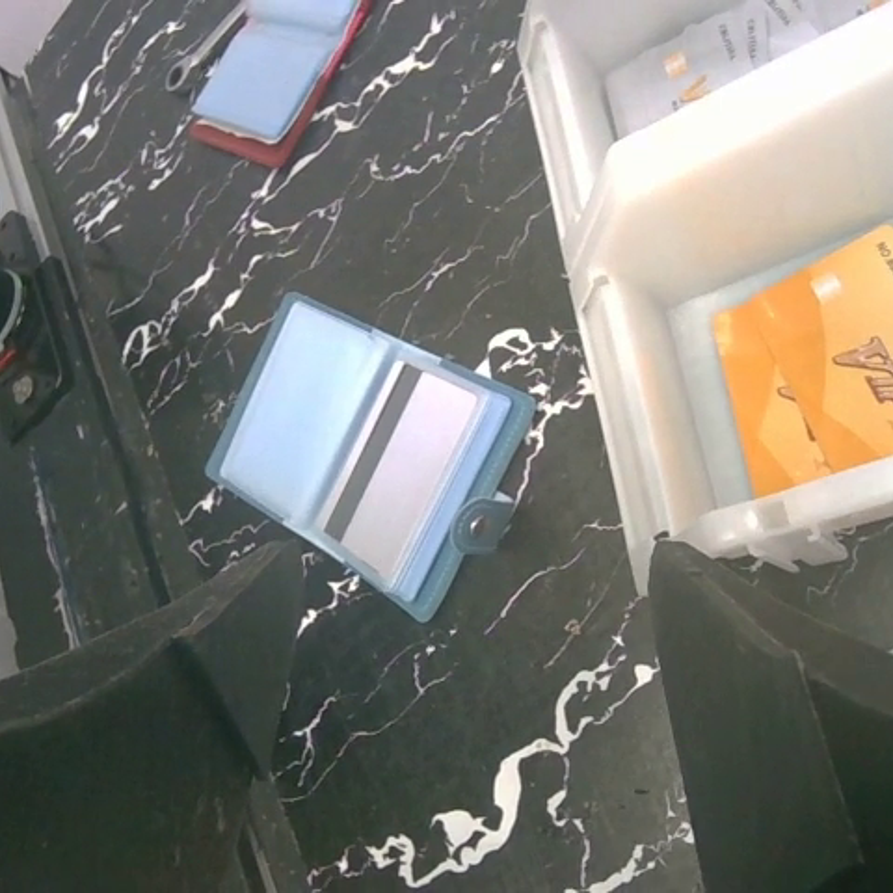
To grasp the card holder at <371, 438>, the gripper must open about 10 cm.
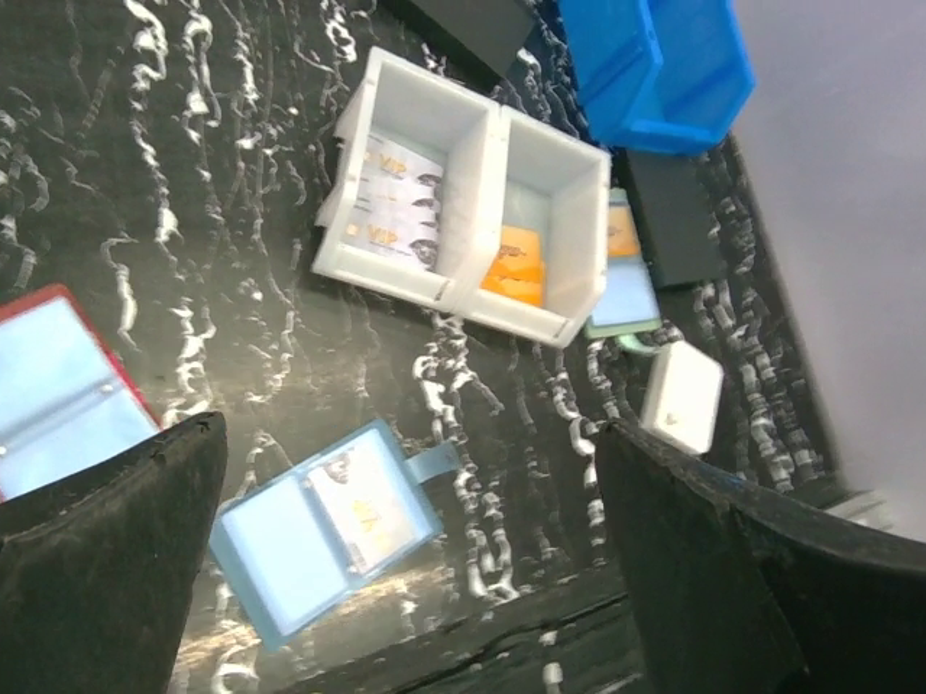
To grasp the light-blue card holder at <291, 563>, the gripper must open about 10 cm.
